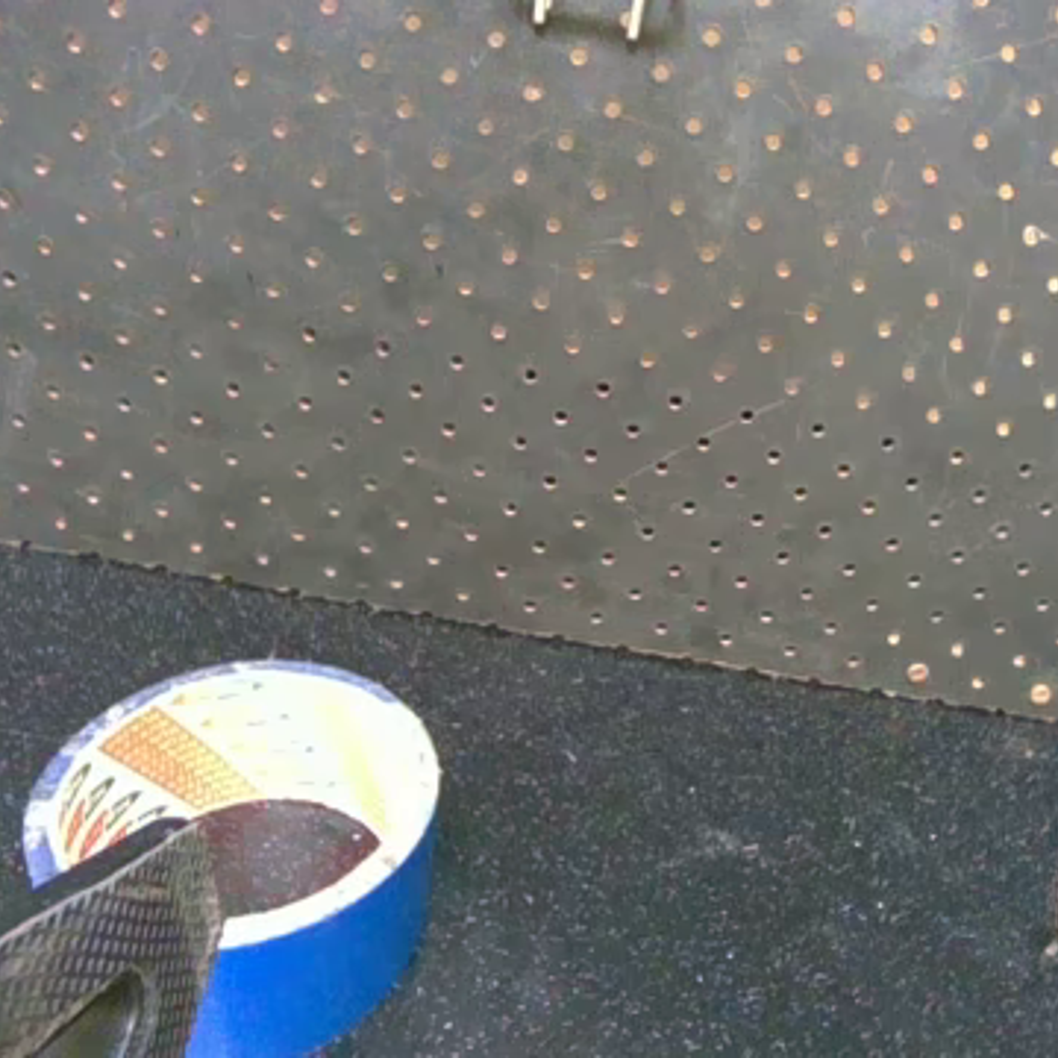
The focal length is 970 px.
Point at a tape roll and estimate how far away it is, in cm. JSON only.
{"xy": [274, 750], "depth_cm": 25.8}
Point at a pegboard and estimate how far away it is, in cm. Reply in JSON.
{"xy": [933, 351], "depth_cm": 32.8}
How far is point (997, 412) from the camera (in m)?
0.335
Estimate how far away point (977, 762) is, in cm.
34.9
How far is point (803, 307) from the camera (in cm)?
32.5
